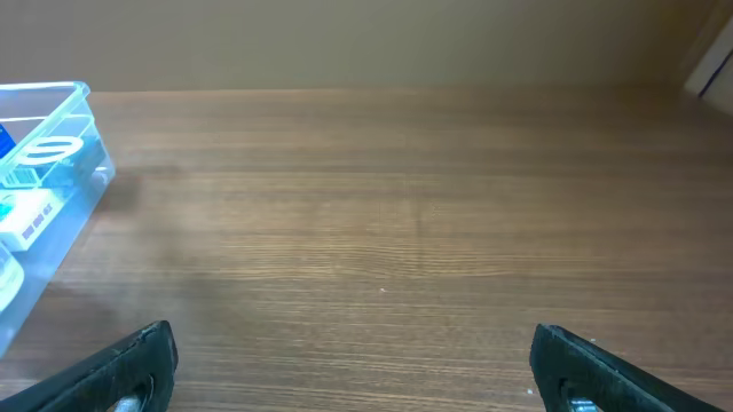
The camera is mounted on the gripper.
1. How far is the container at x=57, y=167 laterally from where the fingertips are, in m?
left 0.262 m
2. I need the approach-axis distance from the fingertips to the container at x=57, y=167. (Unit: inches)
8.8 in
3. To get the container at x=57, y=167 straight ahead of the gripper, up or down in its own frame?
down
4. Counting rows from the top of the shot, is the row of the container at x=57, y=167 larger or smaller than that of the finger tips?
smaller
